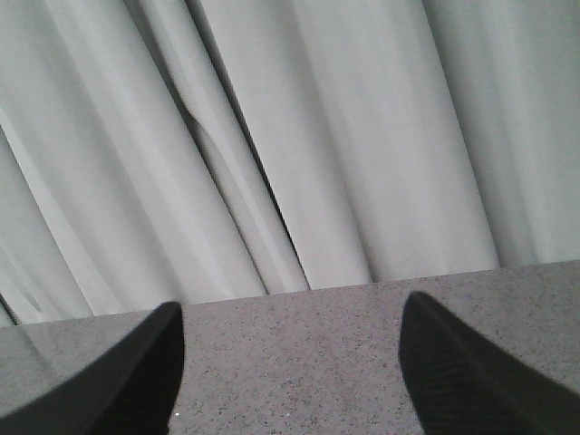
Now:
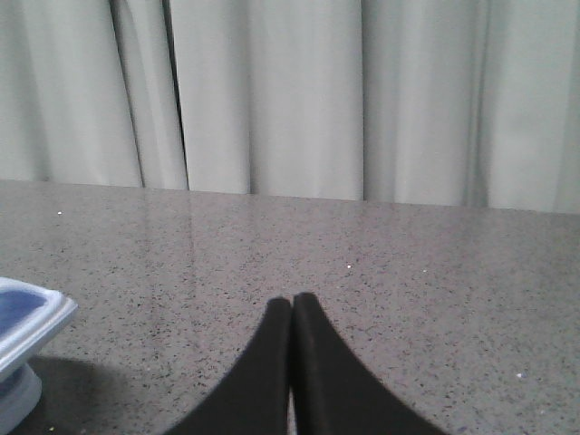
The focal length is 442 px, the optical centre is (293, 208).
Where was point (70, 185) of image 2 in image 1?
[202, 305]
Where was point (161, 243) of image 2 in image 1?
[307, 381]
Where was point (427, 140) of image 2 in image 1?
[563, 190]
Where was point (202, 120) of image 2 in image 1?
[306, 224]
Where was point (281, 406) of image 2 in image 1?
on the gripper
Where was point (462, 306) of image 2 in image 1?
out of view
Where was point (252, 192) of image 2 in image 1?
[375, 280]
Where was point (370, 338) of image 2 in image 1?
out of view
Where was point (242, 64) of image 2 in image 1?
[331, 161]
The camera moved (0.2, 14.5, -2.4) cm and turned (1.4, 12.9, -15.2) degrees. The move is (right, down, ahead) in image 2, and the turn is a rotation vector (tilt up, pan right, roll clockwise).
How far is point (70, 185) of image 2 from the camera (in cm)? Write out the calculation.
Same point in image 1: (202, 305)
Lens distortion: small
With the camera's turn undone = (202, 305) rotated by (-1.4, -12.9, 15.2) degrees = (65, 281)
Disparity in y = 281 - 185 = 96 px
Pixels from centre = 281 - 208 = 73 px
Depth = (focal length · move down - pixels from centre · move ahead) / disparity = (442 · 14.5 - 73 · (-2.4)) / 96 = (6409 - (-175.2)) / 96 = 6584.2 / 96 = 68.6 cm
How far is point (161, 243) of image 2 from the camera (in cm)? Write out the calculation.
Same point in image 1: (307, 381)
Lens distortion: small
With the camera's turn undone = (307, 381) rotated by (-1.4, -12.9, 15.2) degrees = (157, 383)
Disparity in y = 383 - 243 = 140 px
Pixels from centre = 383 - 208 = 175 px
Depth = (focal length · move down - pixels from centre · move ahead) / disparity = (442 · 14.5 - 175 · (-2.4)) / 140 = (6409 - (-420)) / 140 = 6829 / 140 = 48.8 cm
